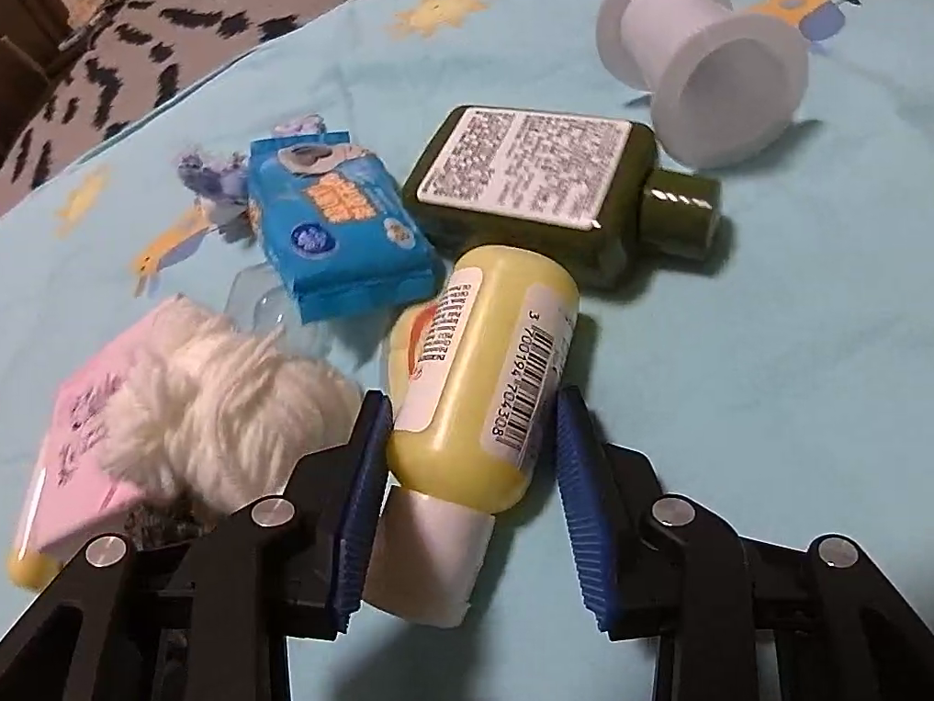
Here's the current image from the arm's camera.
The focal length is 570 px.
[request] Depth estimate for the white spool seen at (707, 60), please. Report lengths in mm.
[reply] 123 millimetres
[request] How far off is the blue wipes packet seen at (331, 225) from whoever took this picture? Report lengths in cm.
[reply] 15.7 centimetres
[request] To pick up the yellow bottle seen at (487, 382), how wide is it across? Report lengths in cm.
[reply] 2.9 centimetres
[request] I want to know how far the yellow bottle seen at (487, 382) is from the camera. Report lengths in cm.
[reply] 10.7 centimetres
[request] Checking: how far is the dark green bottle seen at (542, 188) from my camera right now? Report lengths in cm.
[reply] 13.4 centimetres
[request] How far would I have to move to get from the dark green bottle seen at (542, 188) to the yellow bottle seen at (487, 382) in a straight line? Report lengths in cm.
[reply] 5.1 centimetres
